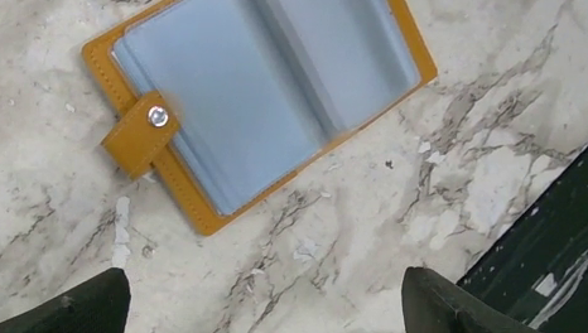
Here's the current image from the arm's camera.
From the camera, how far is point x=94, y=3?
244 mm.
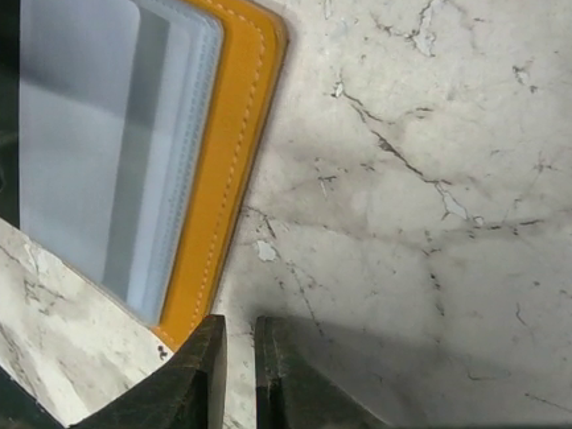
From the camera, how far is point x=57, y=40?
146 mm.
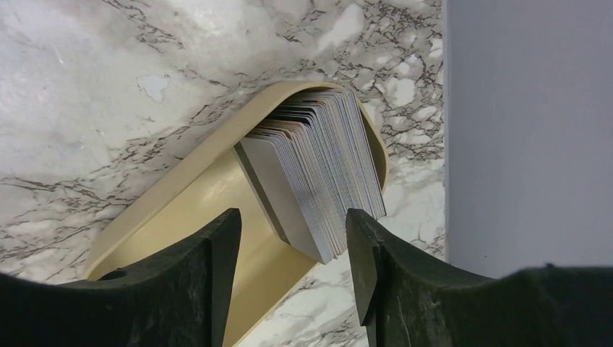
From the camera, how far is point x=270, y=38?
190 mm.
